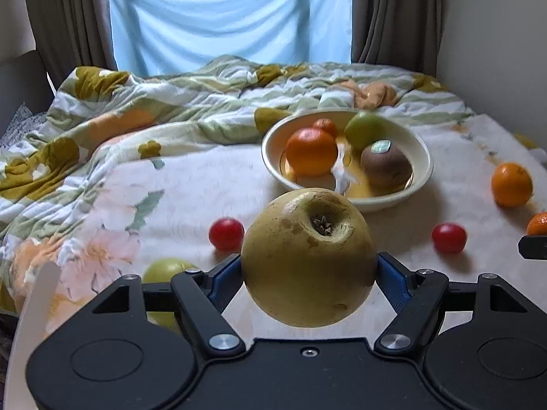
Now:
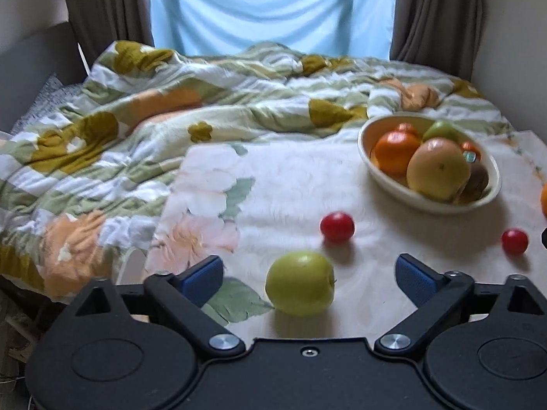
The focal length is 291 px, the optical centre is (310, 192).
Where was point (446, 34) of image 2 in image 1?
[407, 30]
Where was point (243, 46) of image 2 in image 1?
[203, 62]
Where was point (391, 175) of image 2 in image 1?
[301, 175]
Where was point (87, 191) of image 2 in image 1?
[49, 216]
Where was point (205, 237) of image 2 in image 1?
[112, 250]
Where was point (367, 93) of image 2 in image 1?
[319, 97]
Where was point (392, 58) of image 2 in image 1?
[353, 61]
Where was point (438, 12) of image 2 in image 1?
[396, 9]
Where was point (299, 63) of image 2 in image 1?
[253, 74]
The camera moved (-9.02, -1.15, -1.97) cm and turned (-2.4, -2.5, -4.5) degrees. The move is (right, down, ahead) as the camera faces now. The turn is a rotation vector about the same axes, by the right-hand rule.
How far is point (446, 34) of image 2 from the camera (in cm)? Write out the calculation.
In image 1: (407, 30)
Lens distortion: too large to triangulate
Estimated depth ≈ 119.9 cm
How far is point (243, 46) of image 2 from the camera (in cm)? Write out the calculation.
In image 1: (203, 62)
Lens distortion: too large to triangulate
Estimated depth ≈ 134.3 cm
